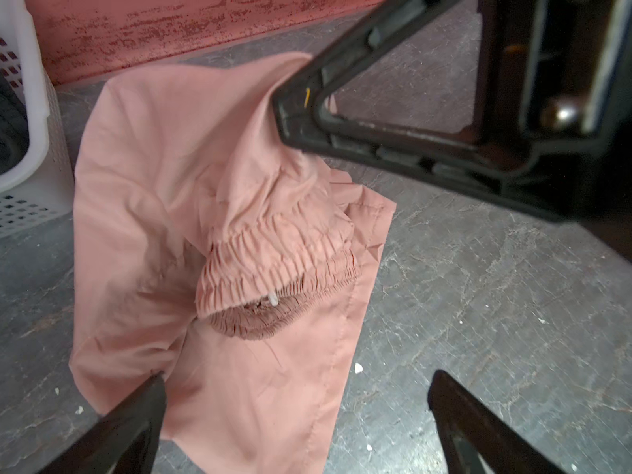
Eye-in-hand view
<question>What distance is the spot at 536,207 from the camera at?</question>
<answer>6.9 centimetres.</answer>
<question>Estimate depth: the spot at 374,152.</question>
<answer>7.9 centimetres.</answer>
<question>Determine the distance from the spot at 470,277 to the spot at 536,207.</question>
<answer>29.4 centimetres.</answer>
<question>Let me know the depth of the spot at 535,47.</question>
<answer>5.9 centimetres.</answer>
